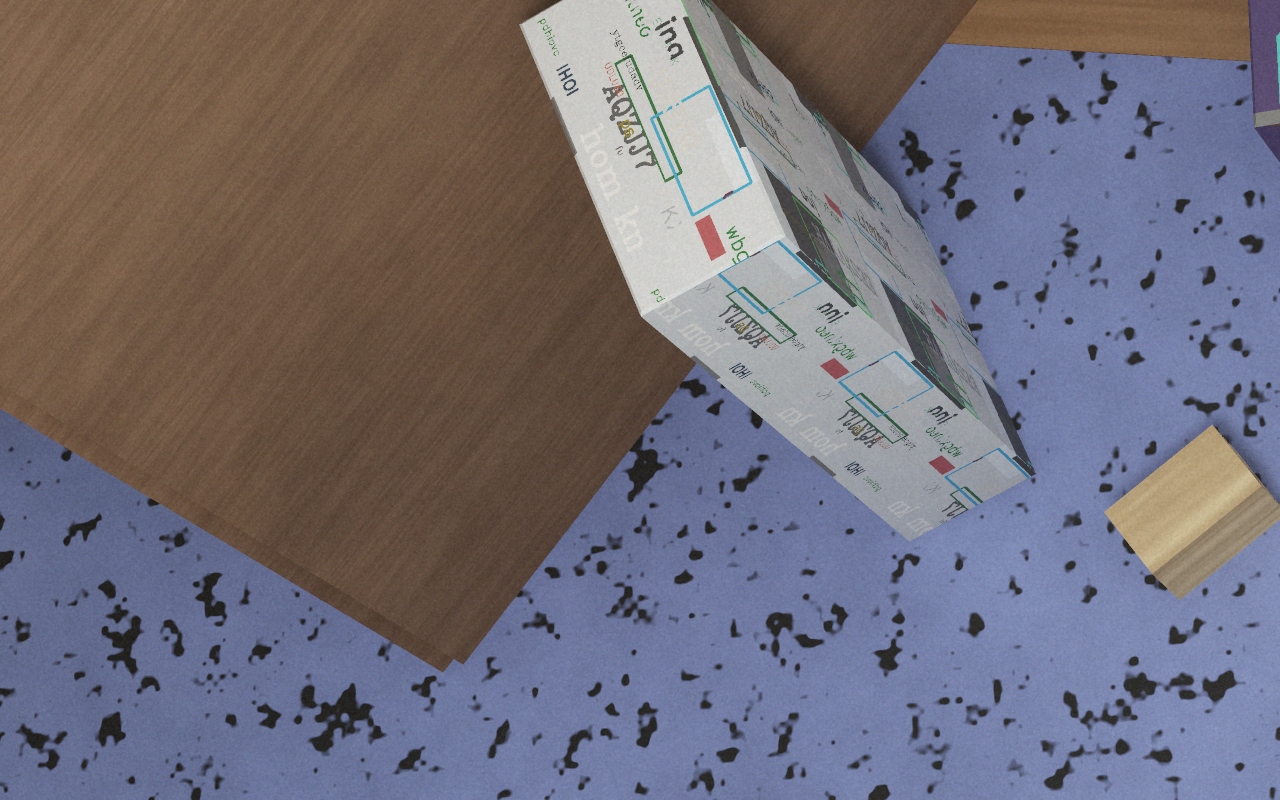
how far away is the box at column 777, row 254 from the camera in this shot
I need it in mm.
1008 mm
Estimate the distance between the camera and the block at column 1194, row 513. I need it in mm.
1115 mm
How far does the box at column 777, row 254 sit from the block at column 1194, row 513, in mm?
165 mm
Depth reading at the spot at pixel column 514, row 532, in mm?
1193 mm
